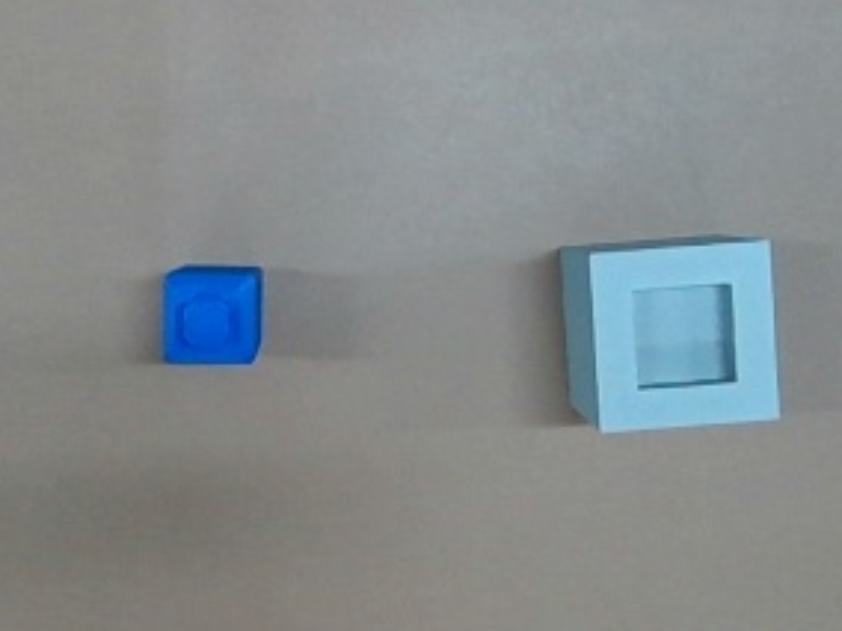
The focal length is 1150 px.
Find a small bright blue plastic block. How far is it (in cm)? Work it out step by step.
Location: (211, 303)
Opposite edges: (164, 314), (262, 314)
Apparent size = 262 - 164 = 98 px
True size ≈ 4.9 cm
Depth = focal length × true size / apparent size = 1150 × 4.9 / 98 = 57.5 cm
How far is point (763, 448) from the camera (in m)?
0.649
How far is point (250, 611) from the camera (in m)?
0.652
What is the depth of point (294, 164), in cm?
63.9
